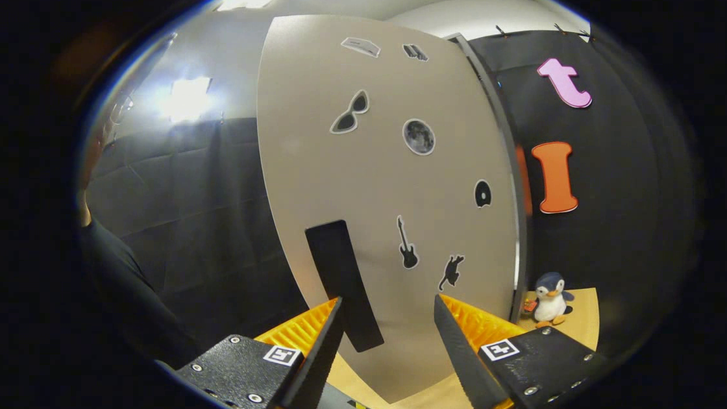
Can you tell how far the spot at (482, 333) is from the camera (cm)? Approx. 7.9 cm.
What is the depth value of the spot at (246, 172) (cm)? Approx. 100.4 cm.
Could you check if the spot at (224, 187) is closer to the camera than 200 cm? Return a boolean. True
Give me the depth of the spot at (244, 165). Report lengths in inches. Approx. 39.3 in.
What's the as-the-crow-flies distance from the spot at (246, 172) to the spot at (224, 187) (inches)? Approx. 6.0 in.
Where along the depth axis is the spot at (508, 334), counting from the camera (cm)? Approx. 6.9 cm.
